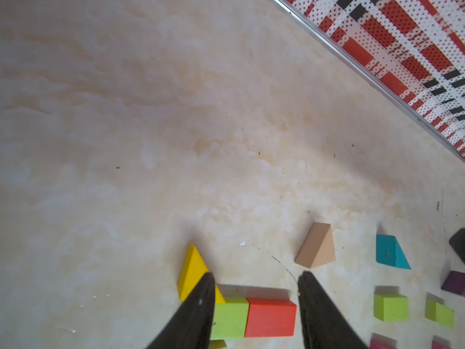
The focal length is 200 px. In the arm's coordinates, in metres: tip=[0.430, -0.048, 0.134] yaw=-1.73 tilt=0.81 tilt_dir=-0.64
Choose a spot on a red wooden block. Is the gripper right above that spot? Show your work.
Red wooden block: pixel (271, 316)
Spot straight below the gripper: (204, 250)
Gap right in the image ≈ 0.071 m
Gap up in the image ≈ -0.064 m
Image right, in the arm's axes = (cos(yaw), sin(yaw)) = (cos(-1.73), sin(-1.73)) = (-0.159, -0.987)
Image up, in the arm's axes = (-sin(yaw), cos(yaw)) = (0.987, -0.159)
Move = gap right · image right + gap up · image up = 0.071 · (-0.159, -0.987) + (-0.064) · (0.987, -0.159) = (-0.074, -0.060) m
Goal = tip + move = (0.430, -0.048) + (-0.074, -0.060) = (0.356, -0.108) m
Length of the move = √((-0.074)² + (-0.060)²) = 0.095 m
Lined up (within 0.02 m)? 0.095 ≥ 0.02, so no
